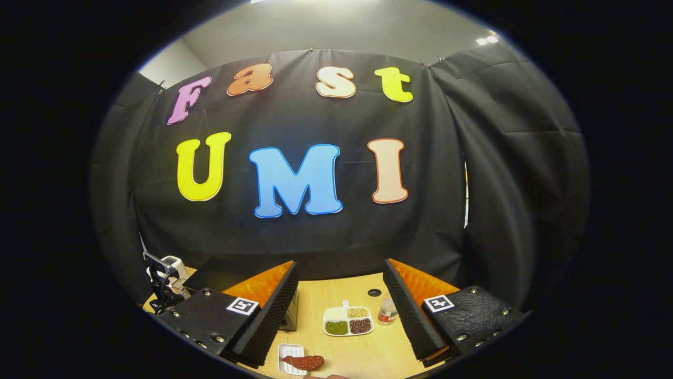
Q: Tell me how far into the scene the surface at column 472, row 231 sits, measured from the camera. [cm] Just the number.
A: 57.0
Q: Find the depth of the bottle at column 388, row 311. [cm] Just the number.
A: 33.2
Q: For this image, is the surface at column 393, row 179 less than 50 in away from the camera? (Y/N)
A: Y.
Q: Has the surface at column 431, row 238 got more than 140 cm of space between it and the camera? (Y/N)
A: N.
